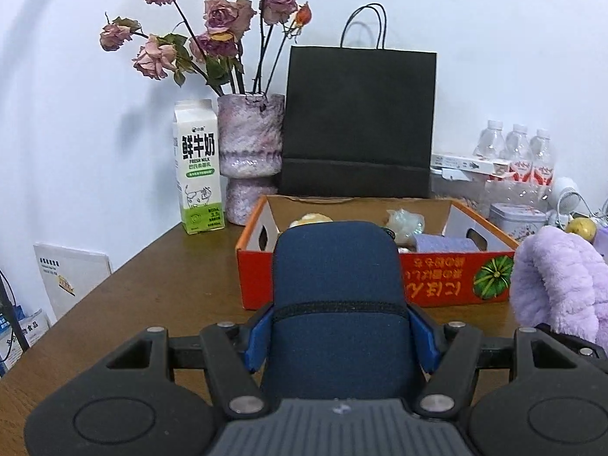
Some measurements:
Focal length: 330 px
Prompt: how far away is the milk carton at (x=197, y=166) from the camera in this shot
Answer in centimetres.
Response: Its depth is about 51.5 cm.

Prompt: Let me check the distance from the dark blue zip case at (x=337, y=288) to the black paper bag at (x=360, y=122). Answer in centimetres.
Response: My estimate is 44.2 cm.

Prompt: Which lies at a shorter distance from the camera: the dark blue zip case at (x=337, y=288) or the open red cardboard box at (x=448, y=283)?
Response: the dark blue zip case

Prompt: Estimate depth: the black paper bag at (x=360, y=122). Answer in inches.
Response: 20.8 in, roughly.

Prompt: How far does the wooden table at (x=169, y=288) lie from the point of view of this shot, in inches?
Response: I'd say 14.5 in.

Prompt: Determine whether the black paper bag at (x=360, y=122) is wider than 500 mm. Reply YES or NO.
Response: NO

